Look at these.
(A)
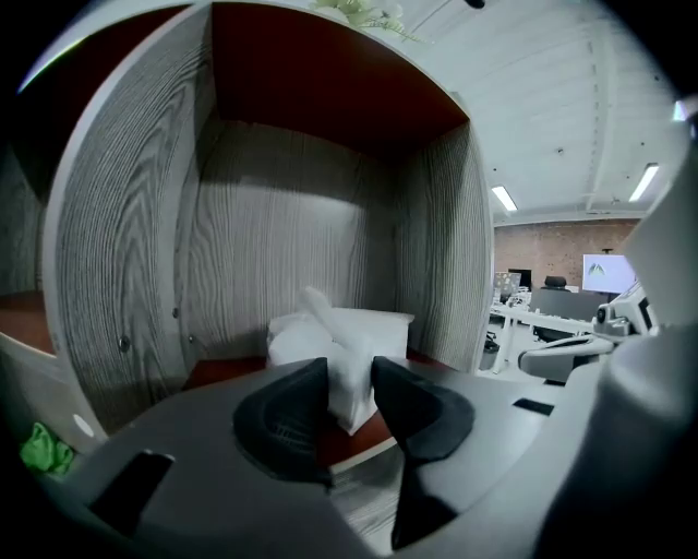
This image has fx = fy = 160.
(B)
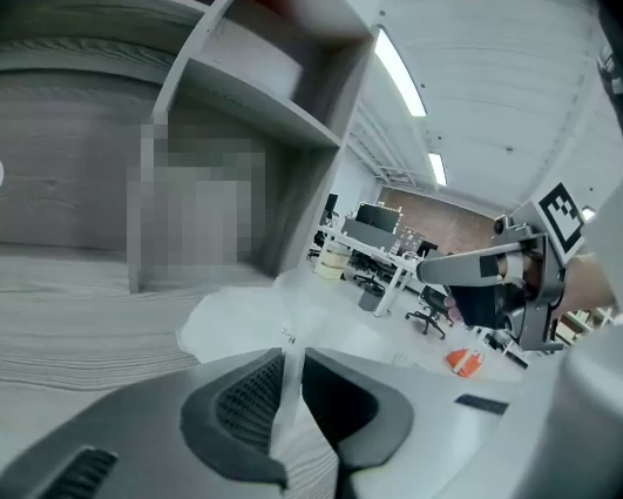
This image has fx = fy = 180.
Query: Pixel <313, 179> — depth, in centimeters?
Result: Around 31.0 cm.
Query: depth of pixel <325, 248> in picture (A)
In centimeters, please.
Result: Around 18.0 cm.
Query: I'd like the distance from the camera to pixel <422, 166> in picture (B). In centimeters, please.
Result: Around 343.2 cm.
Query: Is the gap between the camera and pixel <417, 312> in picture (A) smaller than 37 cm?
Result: Yes.
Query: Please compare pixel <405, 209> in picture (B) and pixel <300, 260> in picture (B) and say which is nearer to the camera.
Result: Pixel <300, 260> in picture (B).
